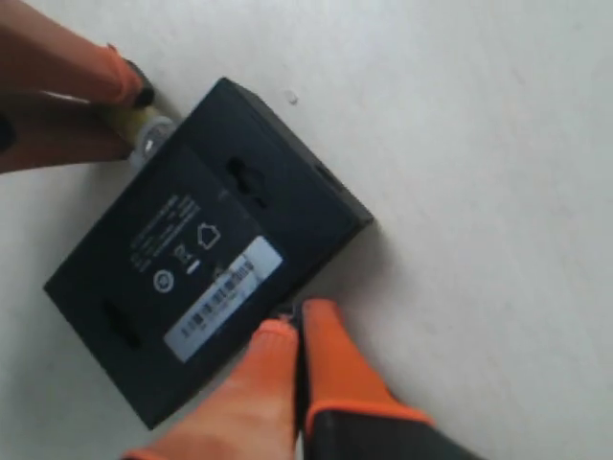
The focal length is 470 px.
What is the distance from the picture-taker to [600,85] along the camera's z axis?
0.11 metres

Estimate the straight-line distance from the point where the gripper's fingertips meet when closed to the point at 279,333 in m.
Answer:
0.03

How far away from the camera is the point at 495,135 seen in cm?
11.9

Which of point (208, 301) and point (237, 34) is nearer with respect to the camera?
point (208, 301)

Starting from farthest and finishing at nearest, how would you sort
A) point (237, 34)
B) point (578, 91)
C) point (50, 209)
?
1. point (50, 209)
2. point (237, 34)
3. point (578, 91)

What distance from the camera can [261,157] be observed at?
11.3 cm

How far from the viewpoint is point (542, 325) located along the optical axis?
11.6 centimetres

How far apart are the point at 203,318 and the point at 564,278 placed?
8.8 centimetres

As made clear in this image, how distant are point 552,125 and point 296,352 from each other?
81 mm

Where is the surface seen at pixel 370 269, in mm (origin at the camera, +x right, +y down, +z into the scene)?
(18, 17, 129)

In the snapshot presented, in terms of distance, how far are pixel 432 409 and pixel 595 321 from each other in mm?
45

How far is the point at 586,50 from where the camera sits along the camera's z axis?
0.368ft

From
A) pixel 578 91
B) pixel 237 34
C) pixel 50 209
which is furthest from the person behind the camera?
pixel 50 209

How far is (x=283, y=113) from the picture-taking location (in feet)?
0.45

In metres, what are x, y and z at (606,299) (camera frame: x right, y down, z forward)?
(0.070, 0.021, 0.111)

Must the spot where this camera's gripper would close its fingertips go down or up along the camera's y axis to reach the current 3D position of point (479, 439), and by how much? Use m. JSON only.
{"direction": "down", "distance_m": 0.026}

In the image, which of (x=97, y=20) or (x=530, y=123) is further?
(x=97, y=20)

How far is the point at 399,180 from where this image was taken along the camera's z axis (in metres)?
0.13

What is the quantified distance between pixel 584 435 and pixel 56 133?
14.9cm

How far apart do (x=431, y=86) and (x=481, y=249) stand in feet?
0.14

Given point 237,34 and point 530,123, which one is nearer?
point 530,123

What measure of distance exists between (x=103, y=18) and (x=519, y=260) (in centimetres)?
14.6

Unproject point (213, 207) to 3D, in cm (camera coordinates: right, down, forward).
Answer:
(-2.3, 0.0, 11.7)

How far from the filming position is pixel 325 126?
133mm

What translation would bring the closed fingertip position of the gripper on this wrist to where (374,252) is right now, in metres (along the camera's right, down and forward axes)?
(0.020, -0.020, 0.008)

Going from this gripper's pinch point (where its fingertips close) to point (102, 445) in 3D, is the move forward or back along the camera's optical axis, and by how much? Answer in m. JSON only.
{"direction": "forward", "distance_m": 0.038}

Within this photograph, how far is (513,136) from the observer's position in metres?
0.12
